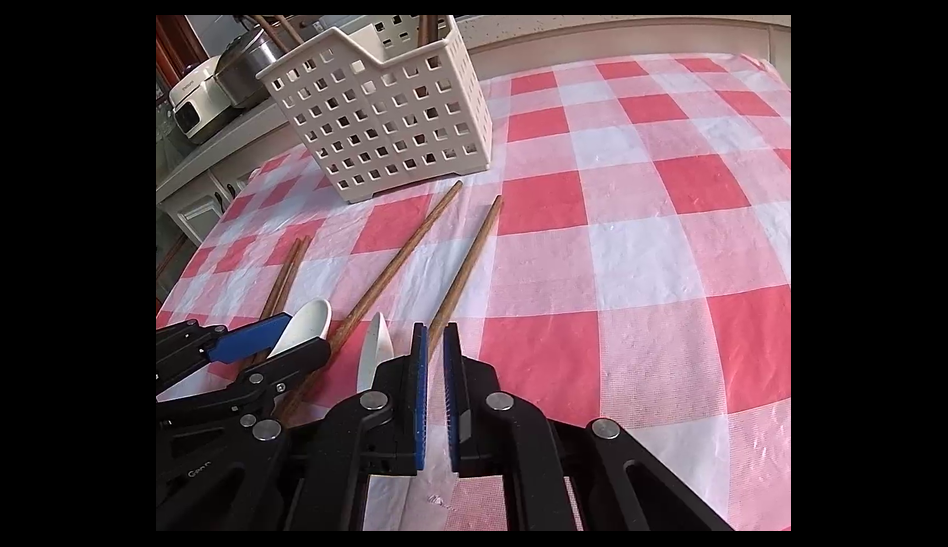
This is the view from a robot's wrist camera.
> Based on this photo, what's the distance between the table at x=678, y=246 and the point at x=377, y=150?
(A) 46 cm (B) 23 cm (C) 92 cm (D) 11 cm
B
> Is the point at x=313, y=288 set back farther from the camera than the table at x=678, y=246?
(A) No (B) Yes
B
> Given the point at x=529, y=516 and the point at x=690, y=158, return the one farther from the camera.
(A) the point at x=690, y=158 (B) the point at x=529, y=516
A
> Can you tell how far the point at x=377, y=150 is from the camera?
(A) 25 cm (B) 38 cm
A
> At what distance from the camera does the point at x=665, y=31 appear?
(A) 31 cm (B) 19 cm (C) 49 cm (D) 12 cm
A
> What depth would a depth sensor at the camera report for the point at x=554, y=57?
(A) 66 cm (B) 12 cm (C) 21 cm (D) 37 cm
D
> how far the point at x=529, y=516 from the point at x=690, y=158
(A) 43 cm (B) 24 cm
B
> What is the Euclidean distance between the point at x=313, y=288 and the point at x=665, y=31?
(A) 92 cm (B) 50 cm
B
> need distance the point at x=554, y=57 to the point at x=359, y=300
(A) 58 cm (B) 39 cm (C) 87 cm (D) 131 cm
B
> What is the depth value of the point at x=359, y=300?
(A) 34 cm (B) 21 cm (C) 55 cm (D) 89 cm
B
